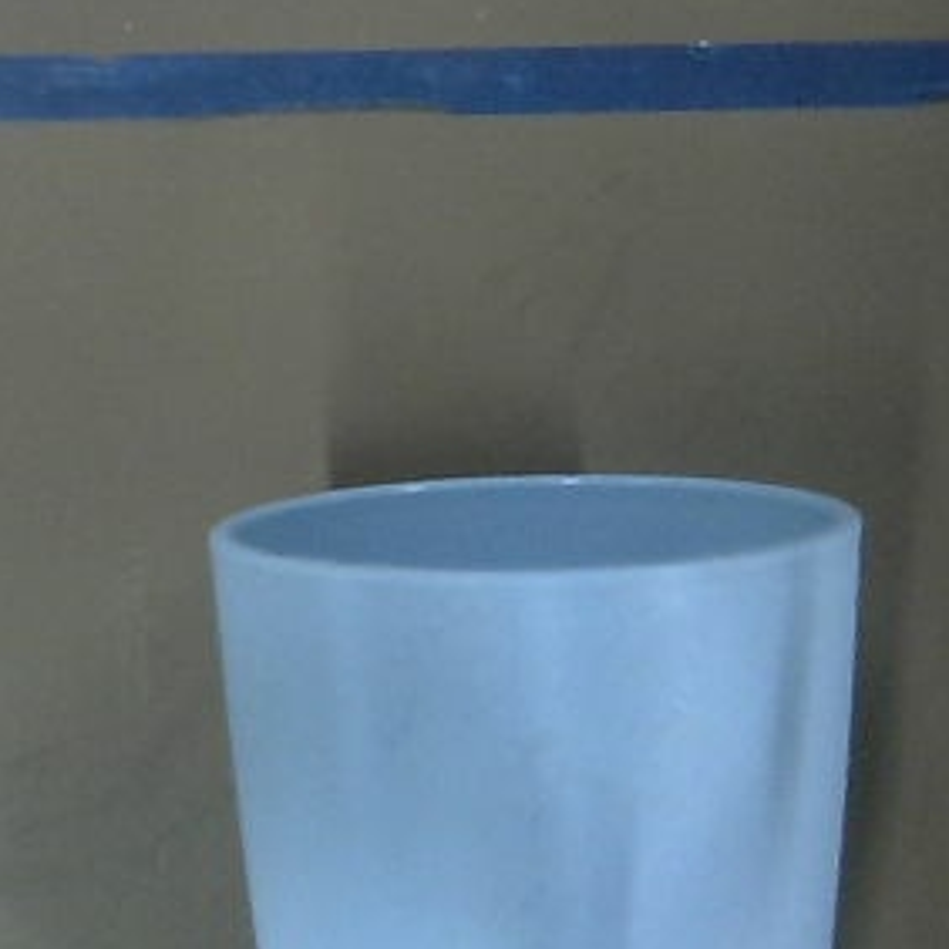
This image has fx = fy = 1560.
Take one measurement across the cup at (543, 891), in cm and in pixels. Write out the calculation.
Real size ≈ 6.9 cm
Endpoints: (250, 891), (832, 891)
Apparent size = 832 − 250 = 582 px
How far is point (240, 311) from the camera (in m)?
0.23
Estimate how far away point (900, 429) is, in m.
0.24
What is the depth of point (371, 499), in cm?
23.4
